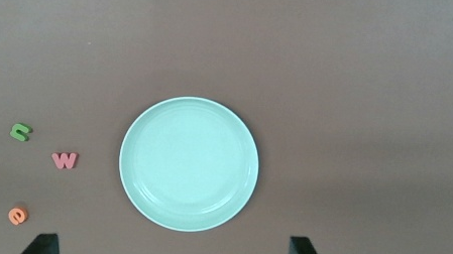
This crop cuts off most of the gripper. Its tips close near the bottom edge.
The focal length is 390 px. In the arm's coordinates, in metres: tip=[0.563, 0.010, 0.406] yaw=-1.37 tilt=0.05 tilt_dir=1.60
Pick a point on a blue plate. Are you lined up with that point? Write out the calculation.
Blue plate: at (188, 152)
Spot straight below the gripper: (207, 115)
Error right in the image ≈ -0.030 m
Error up in the image ≈ -0.055 m
Image right, in the arm's axes = (cos(yaw), sin(yaw)) = (cos(-1.37), sin(-1.37)) = (0.199, -0.980)
Image up, in the arm's axes = (-sin(yaw), cos(yaw)) = (0.980, 0.199)
Move = error right * image right + error up * image up = -0.030 * (0.199, -0.980) + (-0.055) * (0.980, 0.199) = (-0.060, 0.018) m
New position = tip + move = (0.563, 0.010) + (-0.060, 0.018) = (0.503, 0.028) m
Length of the move = sqrt((-0.060)^2 + 0.018^2) = 0.063 m
Lined up (within 0.02 m)? 0.063 >= 0.02, so no
